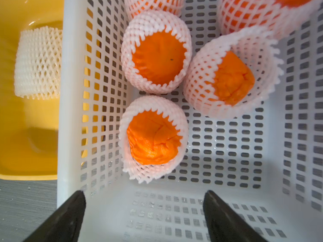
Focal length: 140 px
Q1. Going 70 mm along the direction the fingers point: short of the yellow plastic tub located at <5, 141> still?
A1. Yes

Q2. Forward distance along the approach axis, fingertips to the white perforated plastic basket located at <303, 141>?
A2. ~6.8 cm

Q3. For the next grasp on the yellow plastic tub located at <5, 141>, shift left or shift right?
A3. Left

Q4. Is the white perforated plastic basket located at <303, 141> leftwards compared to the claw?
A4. No

